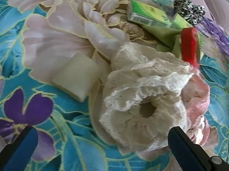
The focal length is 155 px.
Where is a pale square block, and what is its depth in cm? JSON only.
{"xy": [78, 74], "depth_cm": 15.0}
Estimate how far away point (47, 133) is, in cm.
12.9
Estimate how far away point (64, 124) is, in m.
0.138
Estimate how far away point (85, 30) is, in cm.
18.7
